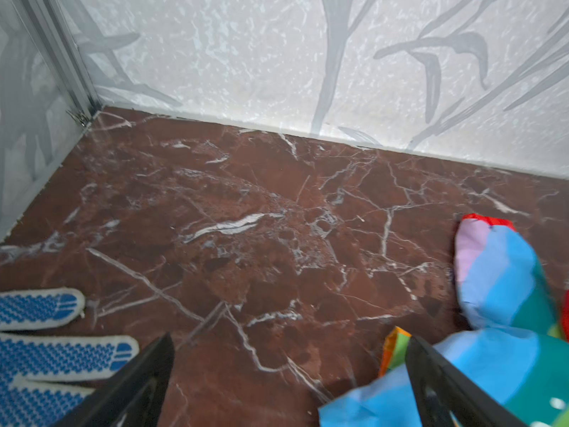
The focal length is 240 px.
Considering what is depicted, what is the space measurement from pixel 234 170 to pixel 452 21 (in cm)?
36.8

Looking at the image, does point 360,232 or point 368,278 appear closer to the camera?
point 368,278

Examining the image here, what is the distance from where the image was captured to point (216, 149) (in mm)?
366

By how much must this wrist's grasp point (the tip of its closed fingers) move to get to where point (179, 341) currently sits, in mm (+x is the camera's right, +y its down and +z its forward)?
(-96, 58, 124)

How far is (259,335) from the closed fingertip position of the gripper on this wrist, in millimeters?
153

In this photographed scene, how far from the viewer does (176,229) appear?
281mm

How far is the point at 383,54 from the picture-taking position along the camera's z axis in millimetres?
364

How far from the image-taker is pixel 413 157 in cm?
44.6

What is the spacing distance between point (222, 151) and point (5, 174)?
262 millimetres

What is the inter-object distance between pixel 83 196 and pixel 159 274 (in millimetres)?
137

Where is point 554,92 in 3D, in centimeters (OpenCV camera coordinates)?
(47.4, -19.8, 41.0)

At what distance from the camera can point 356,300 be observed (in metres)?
0.268

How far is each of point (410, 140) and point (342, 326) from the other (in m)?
0.389

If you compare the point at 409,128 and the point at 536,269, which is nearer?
the point at 536,269

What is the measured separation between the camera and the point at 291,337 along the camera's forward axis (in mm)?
236

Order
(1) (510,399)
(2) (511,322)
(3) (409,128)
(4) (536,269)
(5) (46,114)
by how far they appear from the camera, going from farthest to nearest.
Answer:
(3) (409,128) > (5) (46,114) > (4) (536,269) > (2) (511,322) > (1) (510,399)

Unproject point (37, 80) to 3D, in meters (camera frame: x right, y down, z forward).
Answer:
(-0.335, -0.169, 0.331)

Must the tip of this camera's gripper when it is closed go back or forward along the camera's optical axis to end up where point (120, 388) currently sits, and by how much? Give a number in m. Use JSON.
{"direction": "back", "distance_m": 0.024}

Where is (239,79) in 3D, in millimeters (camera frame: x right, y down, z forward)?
(-73, -204, 390)

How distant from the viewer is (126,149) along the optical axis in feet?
1.105

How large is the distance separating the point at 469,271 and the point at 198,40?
47.4 centimetres

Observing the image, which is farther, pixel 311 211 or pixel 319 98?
pixel 319 98

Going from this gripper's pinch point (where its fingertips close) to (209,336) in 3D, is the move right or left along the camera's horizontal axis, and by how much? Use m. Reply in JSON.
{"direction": "left", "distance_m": 0.070}

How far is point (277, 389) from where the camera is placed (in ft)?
0.691

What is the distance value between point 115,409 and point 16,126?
40.9 centimetres

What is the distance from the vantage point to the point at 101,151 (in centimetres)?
32.7

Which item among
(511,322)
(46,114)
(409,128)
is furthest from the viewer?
(409,128)
